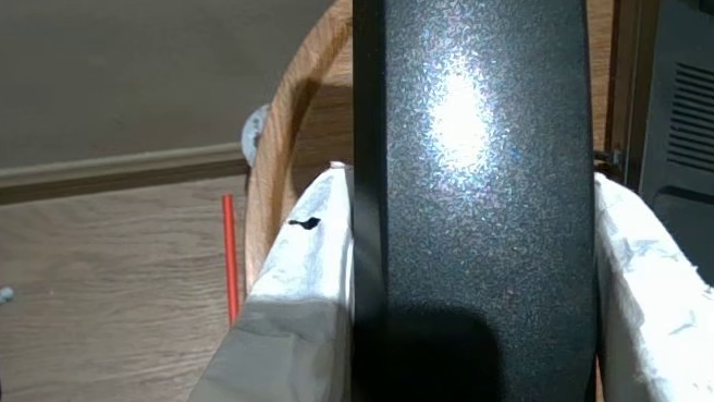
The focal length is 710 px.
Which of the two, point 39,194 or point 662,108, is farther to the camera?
point 39,194

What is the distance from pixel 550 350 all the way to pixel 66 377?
851mm

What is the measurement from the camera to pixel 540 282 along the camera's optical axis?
89 millimetres

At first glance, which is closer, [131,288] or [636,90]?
[636,90]

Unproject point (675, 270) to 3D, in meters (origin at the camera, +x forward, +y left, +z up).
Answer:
(0.083, -0.039, -0.008)

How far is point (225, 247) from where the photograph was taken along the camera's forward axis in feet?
3.033

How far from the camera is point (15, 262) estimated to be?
876 millimetres

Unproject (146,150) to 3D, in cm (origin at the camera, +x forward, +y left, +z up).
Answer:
(86.4, 24.8, 5.9)

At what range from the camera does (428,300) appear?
0.088 meters

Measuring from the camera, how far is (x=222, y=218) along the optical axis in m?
0.945

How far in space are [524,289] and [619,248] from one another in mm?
13

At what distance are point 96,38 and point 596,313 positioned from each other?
1.962 ft

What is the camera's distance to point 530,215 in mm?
91

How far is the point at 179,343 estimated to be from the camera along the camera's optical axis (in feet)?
2.848

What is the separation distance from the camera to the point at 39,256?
883 mm

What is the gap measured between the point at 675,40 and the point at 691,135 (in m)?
0.046

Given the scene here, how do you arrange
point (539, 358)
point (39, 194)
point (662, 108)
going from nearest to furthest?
1. point (539, 358)
2. point (662, 108)
3. point (39, 194)
